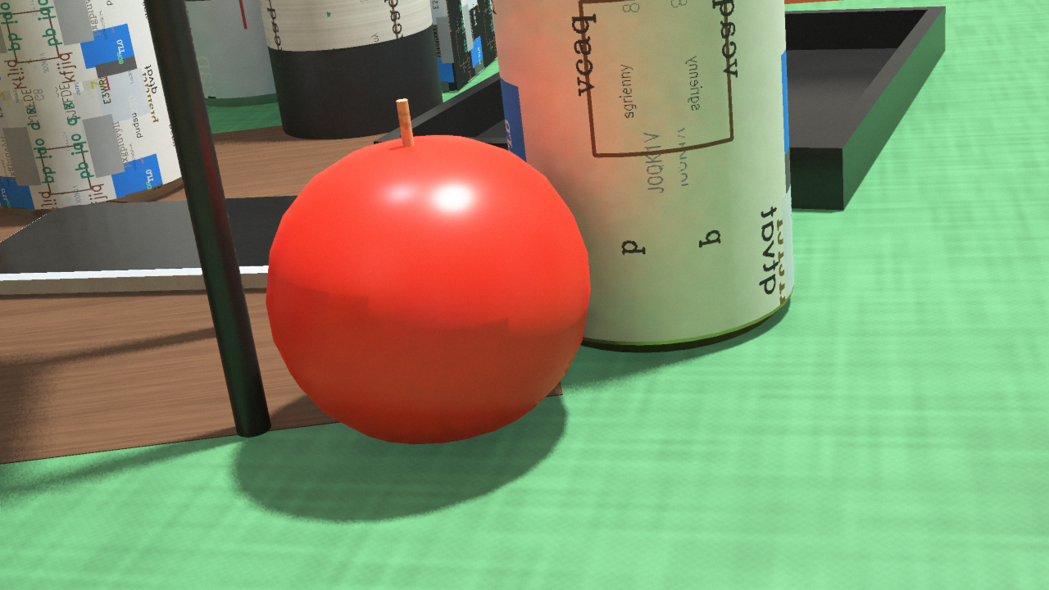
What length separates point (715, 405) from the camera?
0.996 feet

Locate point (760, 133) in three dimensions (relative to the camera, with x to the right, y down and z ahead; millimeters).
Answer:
(58, -40, 319)

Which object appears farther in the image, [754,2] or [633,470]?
[754,2]

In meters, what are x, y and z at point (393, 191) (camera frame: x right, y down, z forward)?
(-0.027, -0.022, 0.269)

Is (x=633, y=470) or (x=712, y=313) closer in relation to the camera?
(x=633, y=470)

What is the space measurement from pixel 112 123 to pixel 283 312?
0.826ft

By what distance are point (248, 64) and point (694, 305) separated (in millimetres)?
390

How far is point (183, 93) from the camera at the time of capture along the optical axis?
283 millimetres

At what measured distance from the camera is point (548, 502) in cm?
27.1

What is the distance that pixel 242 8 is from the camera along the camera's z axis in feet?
2.097

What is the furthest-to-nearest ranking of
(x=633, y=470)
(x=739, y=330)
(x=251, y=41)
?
(x=251, y=41) → (x=739, y=330) → (x=633, y=470)

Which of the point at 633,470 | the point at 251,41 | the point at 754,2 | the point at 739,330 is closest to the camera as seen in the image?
the point at 633,470

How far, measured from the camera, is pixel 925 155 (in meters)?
0.463

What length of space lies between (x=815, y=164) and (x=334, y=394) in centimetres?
20.3

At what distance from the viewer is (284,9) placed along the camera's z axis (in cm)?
56.2

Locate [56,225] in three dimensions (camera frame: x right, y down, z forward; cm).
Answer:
(-17.0, -2.5, 47.0)

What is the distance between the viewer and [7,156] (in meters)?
0.497

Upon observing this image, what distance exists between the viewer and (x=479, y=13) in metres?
0.674

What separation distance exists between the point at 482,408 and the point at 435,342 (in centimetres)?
2.1

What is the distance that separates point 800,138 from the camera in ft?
1.601

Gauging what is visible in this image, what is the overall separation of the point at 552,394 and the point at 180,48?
11.8cm

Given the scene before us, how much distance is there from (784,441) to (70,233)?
0.931ft
